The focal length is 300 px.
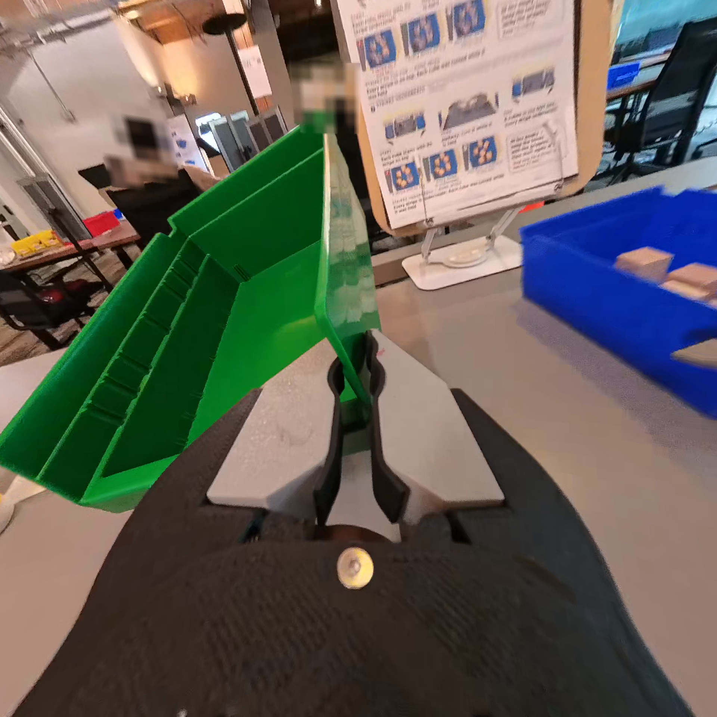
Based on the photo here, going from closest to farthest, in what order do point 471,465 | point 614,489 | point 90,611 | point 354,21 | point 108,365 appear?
point 90,611, point 471,465, point 108,365, point 614,489, point 354,21

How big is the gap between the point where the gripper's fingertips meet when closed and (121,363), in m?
0.184

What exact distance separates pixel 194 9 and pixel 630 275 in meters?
7.876

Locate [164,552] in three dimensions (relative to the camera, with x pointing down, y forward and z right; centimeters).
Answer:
(3.6, 5.5, -3.5)

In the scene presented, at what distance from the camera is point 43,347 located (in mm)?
2897

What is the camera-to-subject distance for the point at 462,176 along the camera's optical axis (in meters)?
0.437

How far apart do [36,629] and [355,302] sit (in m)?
0.392

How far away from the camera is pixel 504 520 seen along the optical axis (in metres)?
0.060

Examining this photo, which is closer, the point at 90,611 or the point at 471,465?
the point at 90,611

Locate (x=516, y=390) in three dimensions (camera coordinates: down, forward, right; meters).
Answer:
(0.036, 0.335, 0.176)

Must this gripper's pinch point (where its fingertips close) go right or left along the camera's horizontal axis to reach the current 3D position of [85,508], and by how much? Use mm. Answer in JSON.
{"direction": "left", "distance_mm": 311}

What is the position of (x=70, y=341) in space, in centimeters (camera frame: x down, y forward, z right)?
(-16.0, 277.7, -266.3)

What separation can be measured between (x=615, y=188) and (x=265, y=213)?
866 mm

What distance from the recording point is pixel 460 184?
0.439m

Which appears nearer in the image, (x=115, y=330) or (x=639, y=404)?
(x=115, y=330)

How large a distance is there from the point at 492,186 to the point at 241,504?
0.520m

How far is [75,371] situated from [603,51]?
2.233ft

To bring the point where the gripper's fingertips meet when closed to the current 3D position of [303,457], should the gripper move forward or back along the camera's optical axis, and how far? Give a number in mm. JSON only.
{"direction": "back", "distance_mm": 80}

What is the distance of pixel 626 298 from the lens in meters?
0.297

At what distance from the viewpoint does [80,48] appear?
447.6cm

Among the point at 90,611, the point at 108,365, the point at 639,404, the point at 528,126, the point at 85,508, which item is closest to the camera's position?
the point at 90,611

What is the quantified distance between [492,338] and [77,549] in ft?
1.728

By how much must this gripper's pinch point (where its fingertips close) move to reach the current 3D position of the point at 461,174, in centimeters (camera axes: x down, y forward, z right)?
(-25.2, 28.4, 15.0)

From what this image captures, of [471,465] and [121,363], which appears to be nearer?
[471,465]

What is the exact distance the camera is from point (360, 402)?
13.1 cm

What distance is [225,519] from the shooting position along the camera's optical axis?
0.060 meters

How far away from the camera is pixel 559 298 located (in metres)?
0.391
